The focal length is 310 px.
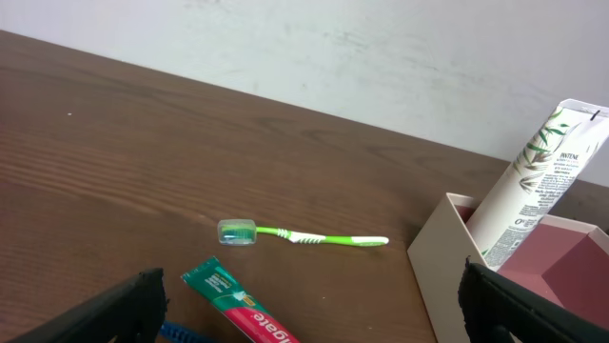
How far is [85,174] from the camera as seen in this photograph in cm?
32.7

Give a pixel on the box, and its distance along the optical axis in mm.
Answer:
(434, 262), 309 mm

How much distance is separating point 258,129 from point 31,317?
13.99 inches

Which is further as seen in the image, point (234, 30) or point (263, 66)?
point (263, 66)

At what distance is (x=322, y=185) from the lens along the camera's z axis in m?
0.425

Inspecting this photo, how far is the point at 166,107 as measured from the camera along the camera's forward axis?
48.1 centimetres

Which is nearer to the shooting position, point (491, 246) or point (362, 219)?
point (491, 246)

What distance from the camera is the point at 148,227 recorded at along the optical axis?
0.972 feet

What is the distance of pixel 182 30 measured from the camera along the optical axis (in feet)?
1.753

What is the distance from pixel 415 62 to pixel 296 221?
39.0 centimetres

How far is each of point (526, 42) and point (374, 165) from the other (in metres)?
0.353

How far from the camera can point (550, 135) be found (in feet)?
0.766

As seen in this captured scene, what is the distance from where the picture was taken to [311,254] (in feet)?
1.055

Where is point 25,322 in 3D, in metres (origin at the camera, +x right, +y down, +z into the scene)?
(-0.192, 0.102, 0.208)

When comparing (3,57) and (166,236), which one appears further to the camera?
(3,57)

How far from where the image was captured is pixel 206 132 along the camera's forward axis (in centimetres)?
45.2

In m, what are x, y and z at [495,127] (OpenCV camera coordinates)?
(0.389, -0.094, 0.634)

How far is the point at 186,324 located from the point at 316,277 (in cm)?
12.2
